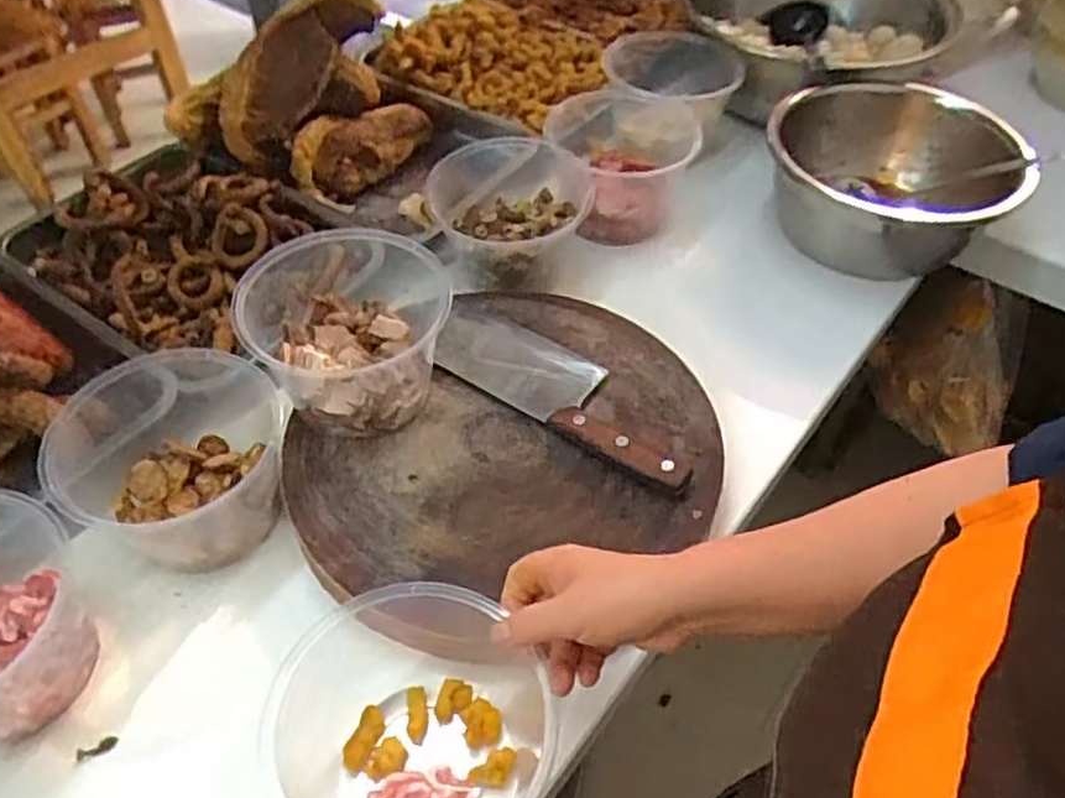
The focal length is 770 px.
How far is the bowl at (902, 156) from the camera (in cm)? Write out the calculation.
Edges: (773, 182), (1040, 182)
Actual size ≈ 29.8 cm
Size in the image = 1040 - 773 = 267 px
Depth = focal length × actual size / size in the image = 770 × 29.8 / 267 = 85.9 cm
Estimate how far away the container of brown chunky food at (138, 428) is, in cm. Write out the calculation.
Edges: (37, 460), (281, 460)
Actual size ≈ 19.8 cm
Size in the image = 281 - 37 = 244 px
Depth = focal length × actual size / size in the image = 770 × 19.8 / 244 = 62.5 cm
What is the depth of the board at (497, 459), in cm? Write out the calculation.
Edges: (283, 451), (726, 454)
Actual size ≈ 38.4 cm
Size in the image = √((726 - 283)² + (454 - 451)²) = 443 px
Depth = focal length × actual size / size in the image = 770 × 38.4 / 443 = 66.7 cm
